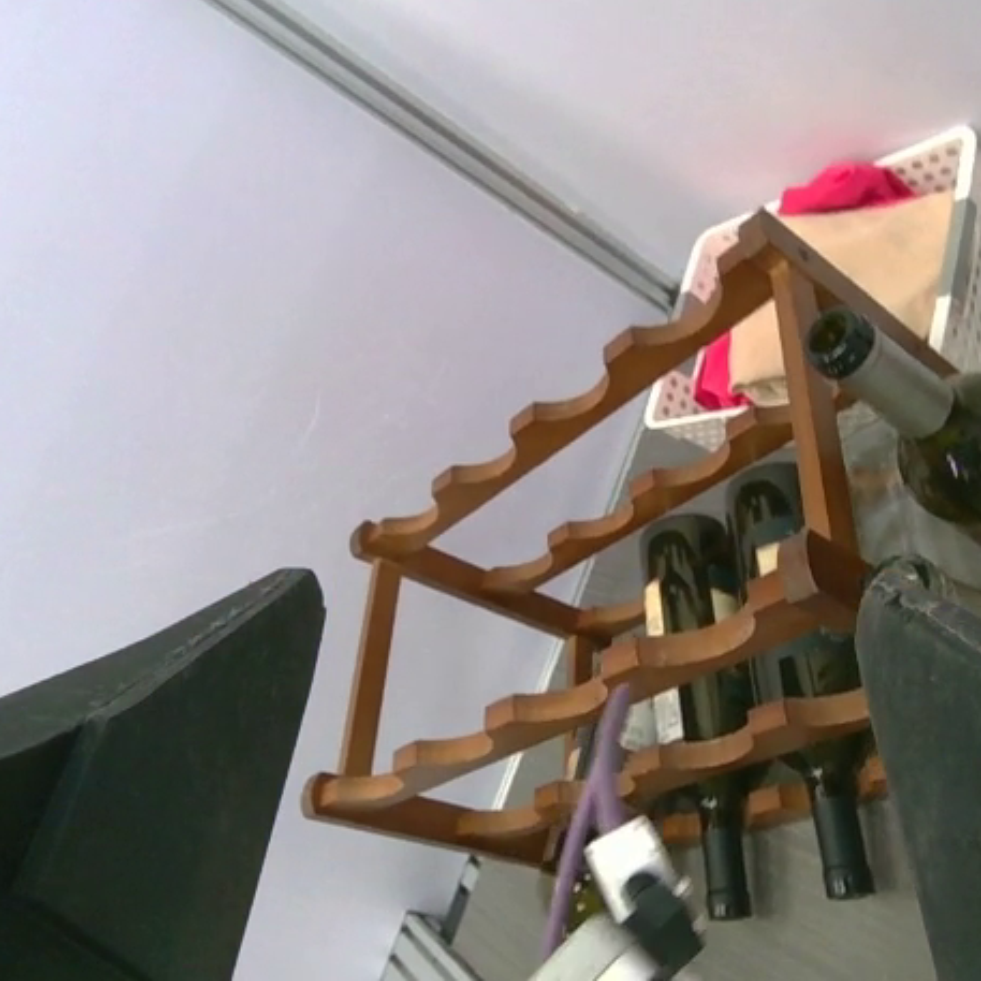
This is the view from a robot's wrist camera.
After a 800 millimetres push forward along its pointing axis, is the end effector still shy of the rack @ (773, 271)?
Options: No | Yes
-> No
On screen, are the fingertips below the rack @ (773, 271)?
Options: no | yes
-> yes
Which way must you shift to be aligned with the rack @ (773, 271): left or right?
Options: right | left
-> right
